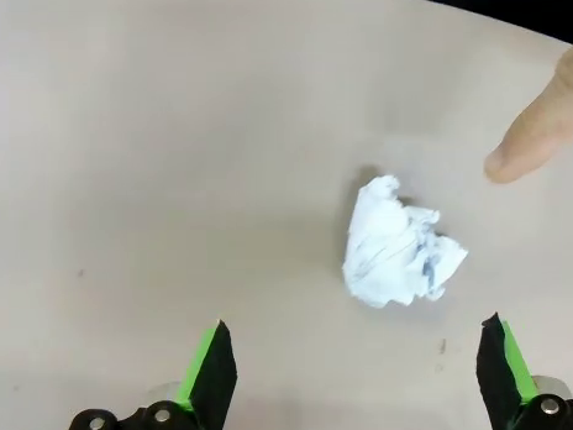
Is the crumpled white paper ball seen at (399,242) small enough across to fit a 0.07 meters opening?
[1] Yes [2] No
[1] Yes
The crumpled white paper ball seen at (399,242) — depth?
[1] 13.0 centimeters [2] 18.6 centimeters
[2] 18.6 centimeters
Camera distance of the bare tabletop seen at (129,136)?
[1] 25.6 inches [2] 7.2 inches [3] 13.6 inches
[2] 7.2 inches
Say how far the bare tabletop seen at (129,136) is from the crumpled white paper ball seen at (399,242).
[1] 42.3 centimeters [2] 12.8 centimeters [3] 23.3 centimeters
[2] 12.8 centimeters
